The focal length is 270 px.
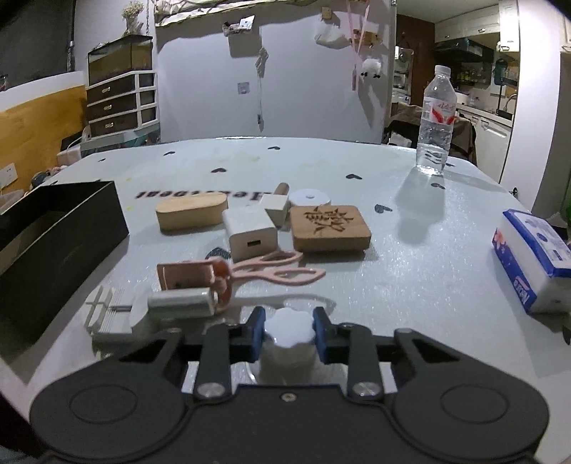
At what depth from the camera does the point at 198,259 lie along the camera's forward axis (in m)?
0.242

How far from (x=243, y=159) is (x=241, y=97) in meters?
0.807

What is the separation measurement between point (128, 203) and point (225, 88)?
1001 mm

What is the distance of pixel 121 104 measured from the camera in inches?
35.70

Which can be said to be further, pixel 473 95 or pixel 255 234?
pixel 473 95

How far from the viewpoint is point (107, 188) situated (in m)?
0.224

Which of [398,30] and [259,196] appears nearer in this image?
[259,196]

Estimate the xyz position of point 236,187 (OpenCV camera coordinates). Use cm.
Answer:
(-8.3, -8.9, 38.1)

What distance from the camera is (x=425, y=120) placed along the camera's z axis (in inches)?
16.78

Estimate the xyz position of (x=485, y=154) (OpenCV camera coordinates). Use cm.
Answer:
(153.6, -73.8, 159.5)

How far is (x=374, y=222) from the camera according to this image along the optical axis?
0.995 ft

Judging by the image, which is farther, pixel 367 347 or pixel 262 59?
pixel 262 59

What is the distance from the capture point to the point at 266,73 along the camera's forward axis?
3.342ft

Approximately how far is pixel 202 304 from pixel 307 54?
46.89 inches

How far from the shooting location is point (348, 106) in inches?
42.25

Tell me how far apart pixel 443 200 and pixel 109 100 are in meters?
1.359

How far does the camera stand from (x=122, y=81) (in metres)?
0.841

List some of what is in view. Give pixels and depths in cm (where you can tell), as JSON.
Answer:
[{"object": "white disc", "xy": [309, 196], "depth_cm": 31.8}, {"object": "white charger", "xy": [250, 236], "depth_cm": 23.3}, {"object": "white scalloped knob", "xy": [289, 330], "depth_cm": 12.2}, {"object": "copper-coloured clip", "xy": [186, 275], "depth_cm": 18.0}, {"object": "tissue pack", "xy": [535, 257]}, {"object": "water bottle", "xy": [436, 125]}]
